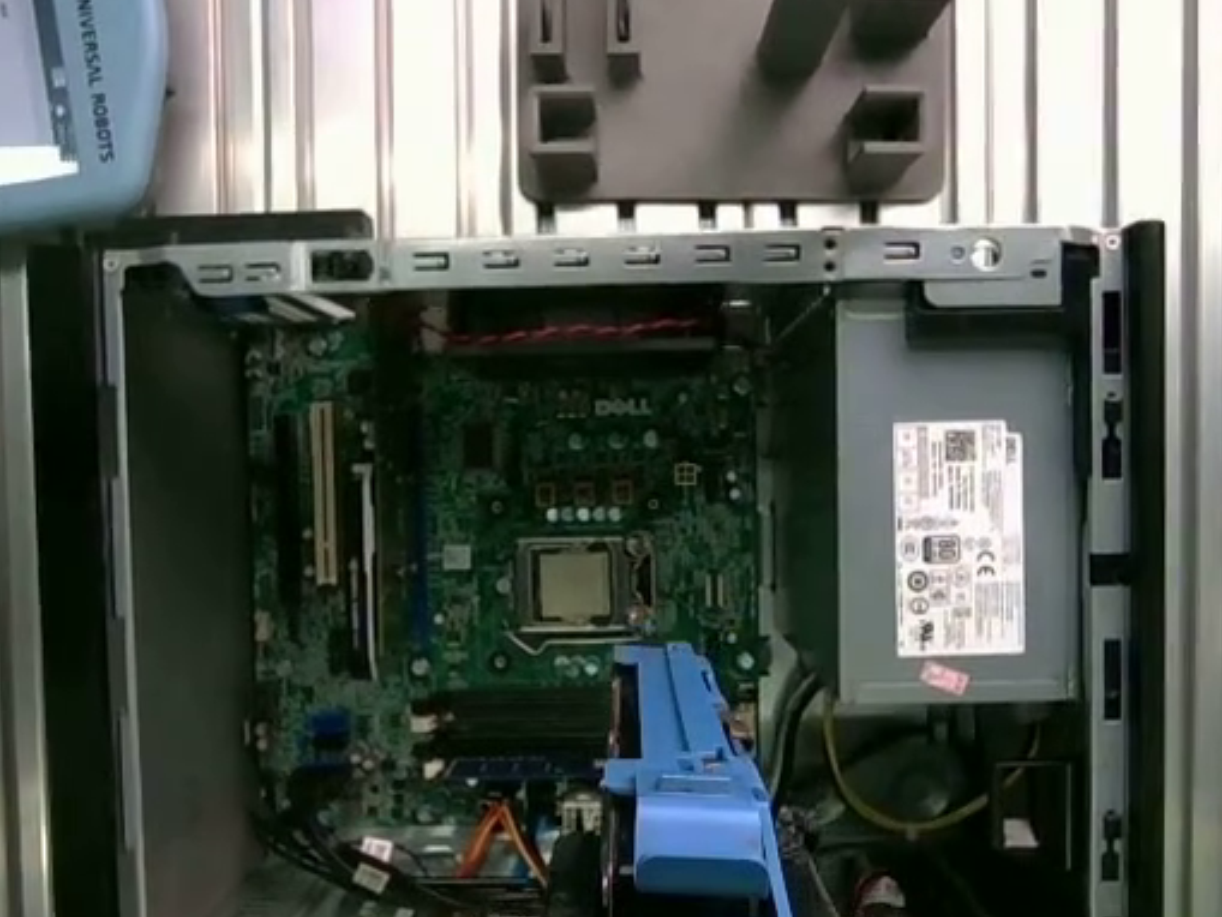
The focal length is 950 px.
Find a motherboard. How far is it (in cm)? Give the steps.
Position in the image: (471, 526)
Opposite edges: (254, 576), (756, 565)
Span in the image = sqrt((756 - 254)**2 + (576 - 565)**2) = 502 px
True span ~ 24.1 cm
Depth = focal length * true span / span in the image = 950 * 24.1 / 502 = 45.6 cm
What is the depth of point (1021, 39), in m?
0.462
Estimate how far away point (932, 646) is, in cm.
31.5
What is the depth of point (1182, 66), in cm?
46.1
